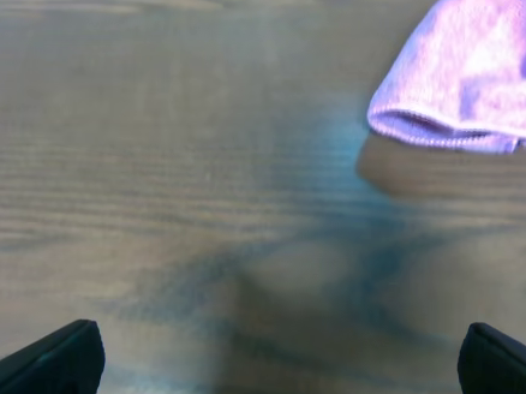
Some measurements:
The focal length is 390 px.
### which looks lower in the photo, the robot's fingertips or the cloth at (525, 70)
the robot's fingertips

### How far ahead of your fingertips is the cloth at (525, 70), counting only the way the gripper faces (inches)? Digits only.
6.9

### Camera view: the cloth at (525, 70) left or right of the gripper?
right

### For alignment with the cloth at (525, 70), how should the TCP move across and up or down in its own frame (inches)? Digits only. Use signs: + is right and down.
[5.9, -1.7]

